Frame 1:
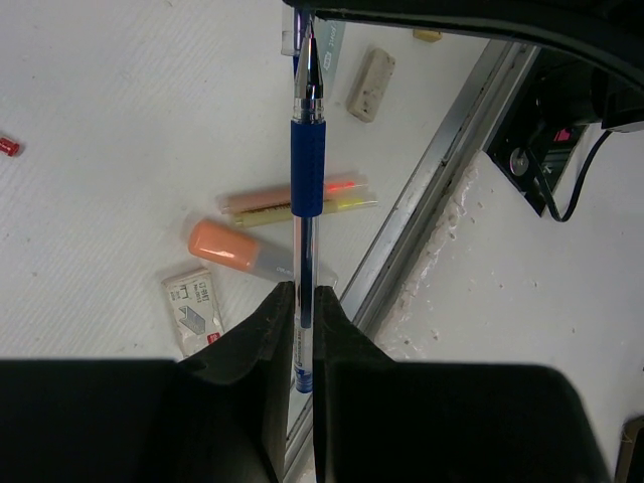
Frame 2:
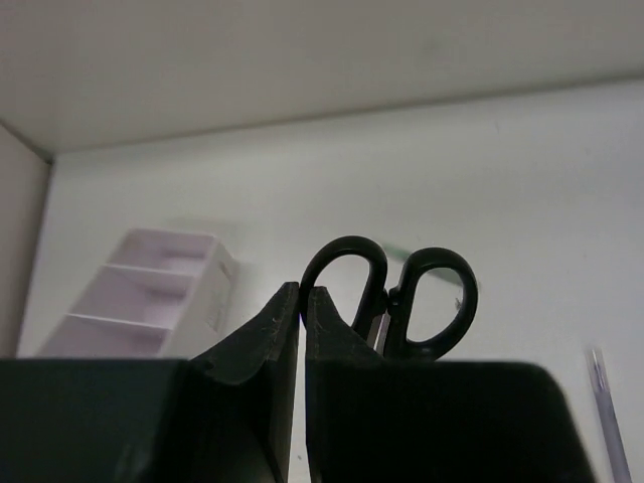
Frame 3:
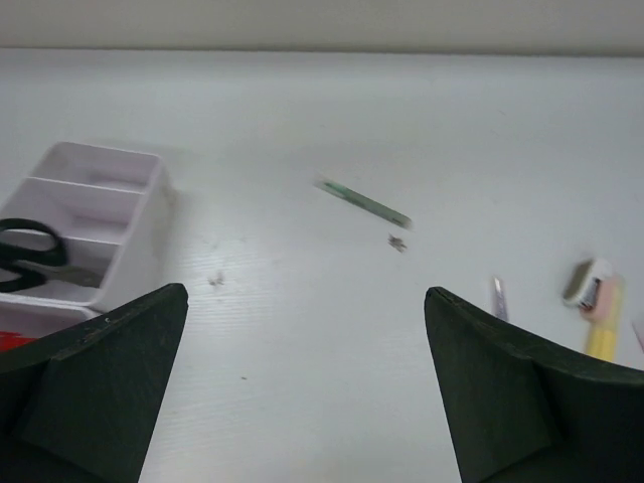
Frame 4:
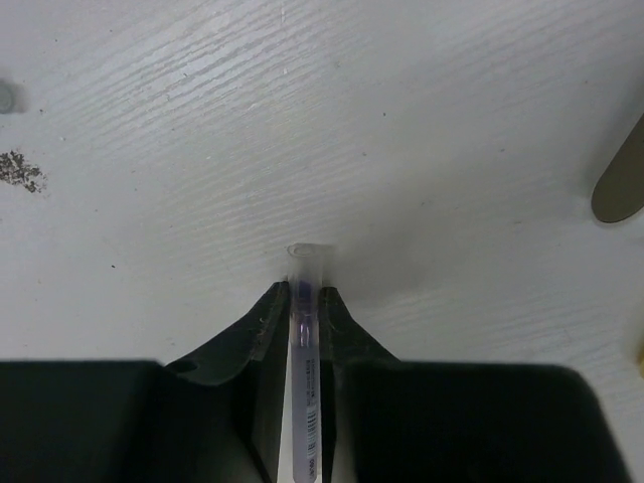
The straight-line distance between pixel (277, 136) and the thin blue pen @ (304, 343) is 8 centimetres.
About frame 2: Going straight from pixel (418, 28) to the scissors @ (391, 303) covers 35 centimetres.
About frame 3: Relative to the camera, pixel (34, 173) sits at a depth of 31 centimetres.
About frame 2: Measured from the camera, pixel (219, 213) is 46 centimetres away.
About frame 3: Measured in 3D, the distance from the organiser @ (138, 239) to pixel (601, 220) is 53 centimetres.
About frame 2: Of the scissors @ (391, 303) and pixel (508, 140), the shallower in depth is the scissors @ (391, 303).
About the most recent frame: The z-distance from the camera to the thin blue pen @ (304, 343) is 16 centimetres.
